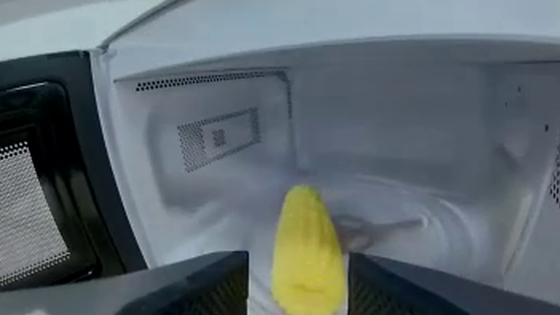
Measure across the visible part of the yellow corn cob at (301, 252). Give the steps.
Physical size ≈ 4.7 cm
Endpoints: (273, 252), (342, 252)
Size in pixels = 342 − 273 = 69 px
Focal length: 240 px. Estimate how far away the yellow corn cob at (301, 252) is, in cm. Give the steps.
Depth = focal length × physical size / size in pixels = 240 × 4.7 / 69 = 16.3 cm
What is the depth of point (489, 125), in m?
0.25
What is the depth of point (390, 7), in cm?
6.0
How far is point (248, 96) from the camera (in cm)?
33.7
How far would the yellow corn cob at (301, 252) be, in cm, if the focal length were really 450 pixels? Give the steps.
Depth = focal length × physical size / size in pixels = 450 × 4.7 / 69 = 30.7 cm
